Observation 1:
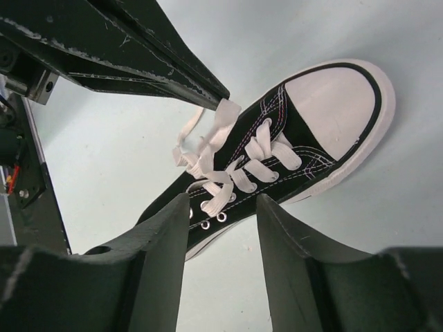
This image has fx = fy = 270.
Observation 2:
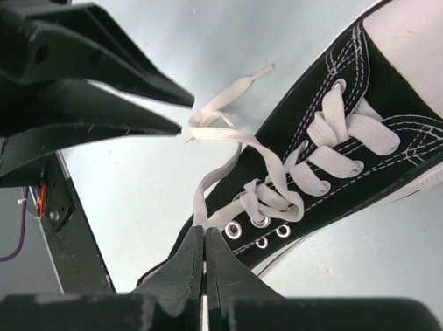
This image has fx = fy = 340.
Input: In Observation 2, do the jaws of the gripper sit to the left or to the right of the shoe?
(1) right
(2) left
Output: 2
